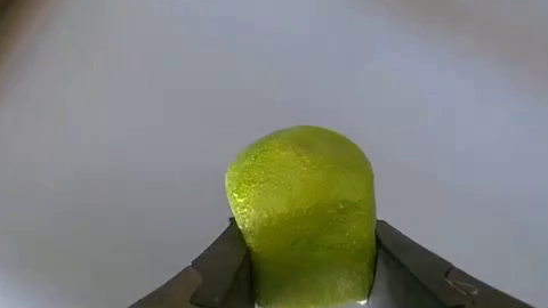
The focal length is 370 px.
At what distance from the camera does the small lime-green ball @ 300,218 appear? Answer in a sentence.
The picture puts the small lime-green ball @ 300,218 at a depth of 3.4 inches.

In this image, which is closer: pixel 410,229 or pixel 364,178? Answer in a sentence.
Of the two, pixel 410,229 and pixel 364,178, the one nearest the camera is pixel 364,178.

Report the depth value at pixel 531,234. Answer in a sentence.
Relative to the camera, pixel 531,234 sits at a depth of 9.4 inches.

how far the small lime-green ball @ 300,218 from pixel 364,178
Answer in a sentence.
The distance of the small lime-green ball @ 300,218 from pixel 364,178 is about 0.7 inches.

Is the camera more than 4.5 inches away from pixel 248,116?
Yep

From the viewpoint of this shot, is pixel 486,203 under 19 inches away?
Yep

